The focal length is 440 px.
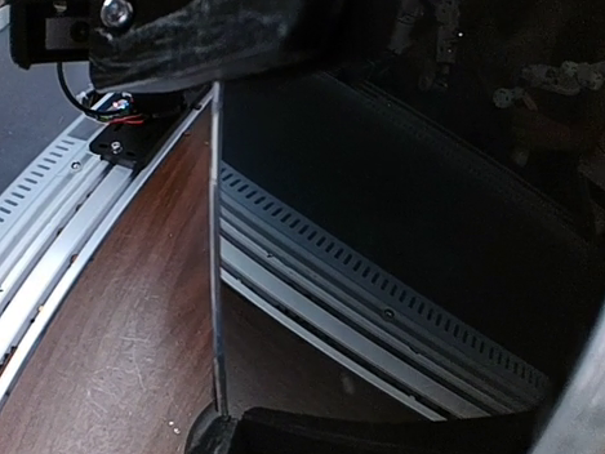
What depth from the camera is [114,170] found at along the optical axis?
1.368ft

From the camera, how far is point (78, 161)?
41.3cm

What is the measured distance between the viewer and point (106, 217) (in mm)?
377

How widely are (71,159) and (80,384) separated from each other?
0.811 feet

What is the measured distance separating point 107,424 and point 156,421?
1.37 inches

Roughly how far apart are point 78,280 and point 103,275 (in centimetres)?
2.3

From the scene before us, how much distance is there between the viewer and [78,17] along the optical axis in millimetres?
98

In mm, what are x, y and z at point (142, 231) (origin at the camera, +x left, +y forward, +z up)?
(143, 374, -5)

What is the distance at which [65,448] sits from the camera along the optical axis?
23.9 centimetres

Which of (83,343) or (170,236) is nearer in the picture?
(83,343)

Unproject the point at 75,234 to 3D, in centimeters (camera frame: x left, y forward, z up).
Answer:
(20.4, 35.8, -0.9)

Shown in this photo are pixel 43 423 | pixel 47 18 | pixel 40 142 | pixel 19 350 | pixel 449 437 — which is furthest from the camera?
pixel 40 142

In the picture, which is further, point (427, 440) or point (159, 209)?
point (159, 209)

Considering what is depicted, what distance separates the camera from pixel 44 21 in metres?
0.10

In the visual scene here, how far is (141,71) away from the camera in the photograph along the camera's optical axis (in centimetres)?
7.6

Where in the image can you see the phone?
[488, 154]

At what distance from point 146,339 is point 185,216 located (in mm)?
129

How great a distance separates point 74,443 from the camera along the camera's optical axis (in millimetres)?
243
